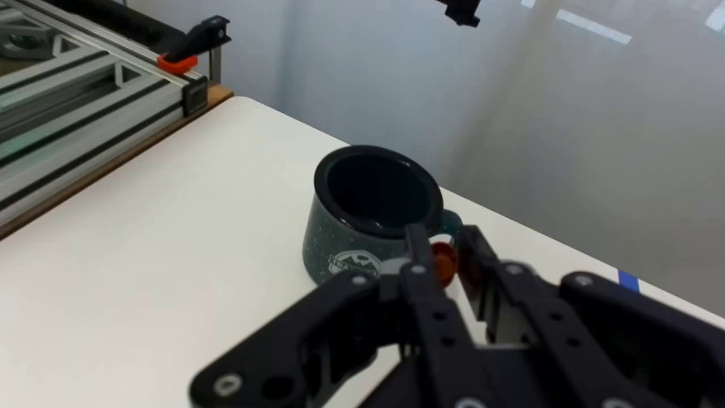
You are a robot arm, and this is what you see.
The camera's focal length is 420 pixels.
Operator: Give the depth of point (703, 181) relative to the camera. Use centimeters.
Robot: 96.5 cm.
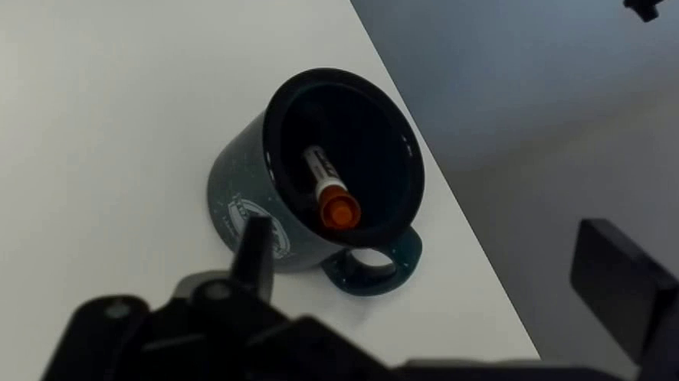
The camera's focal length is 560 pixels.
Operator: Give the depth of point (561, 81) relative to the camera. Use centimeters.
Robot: 101.8 cm.
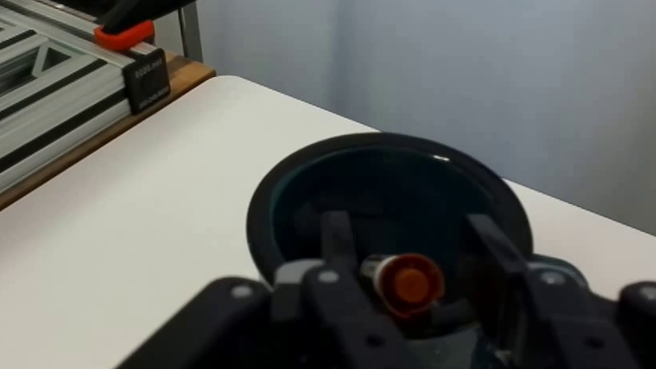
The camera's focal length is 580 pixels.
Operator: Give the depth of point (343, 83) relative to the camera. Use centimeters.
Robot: 122.5 cm.
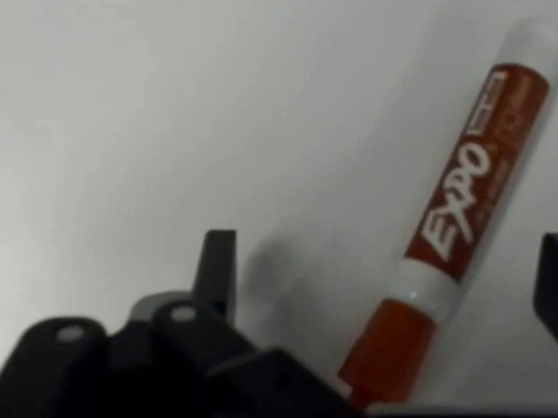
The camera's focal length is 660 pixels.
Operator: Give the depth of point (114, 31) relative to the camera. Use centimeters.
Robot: 19.6 cm.
